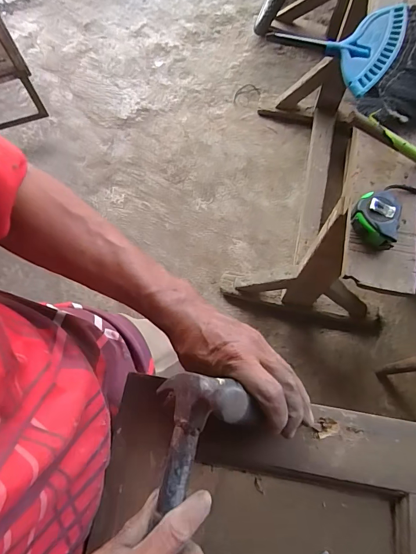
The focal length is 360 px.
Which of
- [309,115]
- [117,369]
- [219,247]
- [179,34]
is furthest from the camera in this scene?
[179,34]

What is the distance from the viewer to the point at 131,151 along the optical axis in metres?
1.54

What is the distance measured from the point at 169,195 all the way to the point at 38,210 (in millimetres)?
1173

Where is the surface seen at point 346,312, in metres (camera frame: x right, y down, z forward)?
(0.482, 0.124, 1.256)

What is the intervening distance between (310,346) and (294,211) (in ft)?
1.73

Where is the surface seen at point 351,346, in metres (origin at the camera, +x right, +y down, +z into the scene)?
(0.498, 0.243, 1.255)

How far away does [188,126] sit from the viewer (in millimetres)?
1642

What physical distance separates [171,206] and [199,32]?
95.2cm

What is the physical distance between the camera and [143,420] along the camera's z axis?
38.0cm

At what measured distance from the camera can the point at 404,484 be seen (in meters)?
0.36

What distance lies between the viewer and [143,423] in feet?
1.25

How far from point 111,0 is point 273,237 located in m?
1.48

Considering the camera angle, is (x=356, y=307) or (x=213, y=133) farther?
(x=213, y=133)

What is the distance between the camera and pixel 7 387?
9.95 inches

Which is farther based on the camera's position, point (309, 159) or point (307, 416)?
point (309, 159)

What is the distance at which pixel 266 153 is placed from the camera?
1.56 meters

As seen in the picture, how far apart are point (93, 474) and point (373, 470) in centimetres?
27.2

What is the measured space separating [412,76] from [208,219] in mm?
869

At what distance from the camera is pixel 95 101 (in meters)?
1.65

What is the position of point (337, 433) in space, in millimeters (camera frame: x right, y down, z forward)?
(134, 162, 373)

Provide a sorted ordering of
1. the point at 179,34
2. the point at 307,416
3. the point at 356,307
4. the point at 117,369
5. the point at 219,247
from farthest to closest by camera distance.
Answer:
the point at 179,34, the point at 219,247, the point at 356,307, the point at 117,369, the point at 307,416

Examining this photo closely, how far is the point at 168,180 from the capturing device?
58.86 inches
